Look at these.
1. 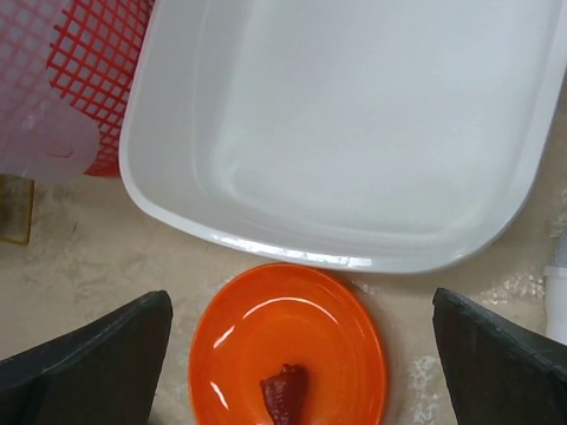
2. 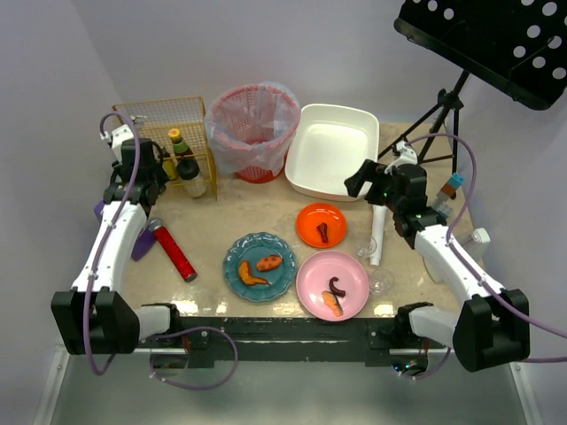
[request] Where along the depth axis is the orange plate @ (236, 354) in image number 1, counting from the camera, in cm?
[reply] 33.7 centimeters
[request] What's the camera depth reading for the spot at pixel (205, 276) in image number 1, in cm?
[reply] 37.6 centimeters
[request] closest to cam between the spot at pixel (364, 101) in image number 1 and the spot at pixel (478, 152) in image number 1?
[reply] the spot at pixel (478, 152) in image number 1
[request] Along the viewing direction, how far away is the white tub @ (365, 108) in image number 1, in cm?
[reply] 33.9 centimeters
